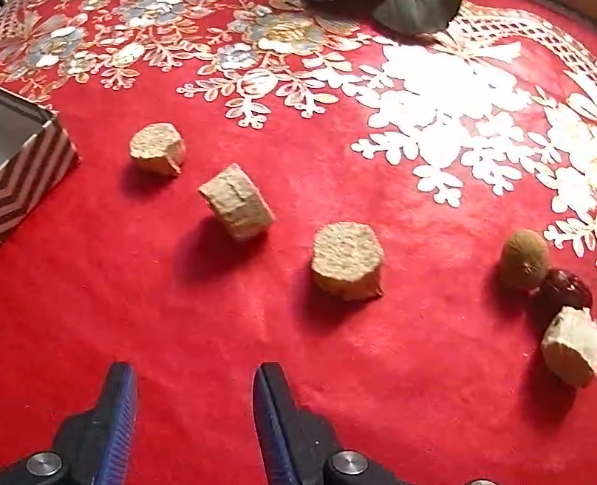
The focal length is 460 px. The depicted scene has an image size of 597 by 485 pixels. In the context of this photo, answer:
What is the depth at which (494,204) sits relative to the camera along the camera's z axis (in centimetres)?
21.1

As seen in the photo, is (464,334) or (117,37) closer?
(464,334)

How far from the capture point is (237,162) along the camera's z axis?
0.731 feet

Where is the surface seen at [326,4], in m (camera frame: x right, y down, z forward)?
(0.029, -0.169, 0.296)

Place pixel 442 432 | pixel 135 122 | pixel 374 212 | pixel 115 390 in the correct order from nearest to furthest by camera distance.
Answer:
pixel 115 390
pixel 442 432
pixel 374 212
pixel 135 122

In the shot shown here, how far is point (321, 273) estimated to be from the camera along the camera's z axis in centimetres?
17.5

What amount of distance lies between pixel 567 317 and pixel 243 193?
0.472 ft

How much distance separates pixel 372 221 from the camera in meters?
0.21

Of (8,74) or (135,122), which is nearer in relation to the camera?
(135,122)

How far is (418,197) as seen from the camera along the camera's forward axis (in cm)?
21.3

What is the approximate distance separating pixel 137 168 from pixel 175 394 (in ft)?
0.39

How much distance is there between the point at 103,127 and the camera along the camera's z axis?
238mm

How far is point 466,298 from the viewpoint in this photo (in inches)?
7.36

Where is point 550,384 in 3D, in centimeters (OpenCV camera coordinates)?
(11.2, 5.7, 16.7)

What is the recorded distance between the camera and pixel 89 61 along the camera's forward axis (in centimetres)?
27.2

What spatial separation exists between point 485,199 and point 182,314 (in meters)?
0.15

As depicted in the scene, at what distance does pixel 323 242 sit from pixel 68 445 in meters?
0.13

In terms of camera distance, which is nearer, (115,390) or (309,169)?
(115,390)

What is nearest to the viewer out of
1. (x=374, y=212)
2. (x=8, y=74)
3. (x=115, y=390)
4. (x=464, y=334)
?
(x=115, y=390)

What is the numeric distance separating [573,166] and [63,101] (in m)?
0.31

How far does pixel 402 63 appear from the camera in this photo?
0.26m

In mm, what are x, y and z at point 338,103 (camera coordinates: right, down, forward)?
(24, -75, 243)

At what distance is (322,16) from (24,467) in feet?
1.00
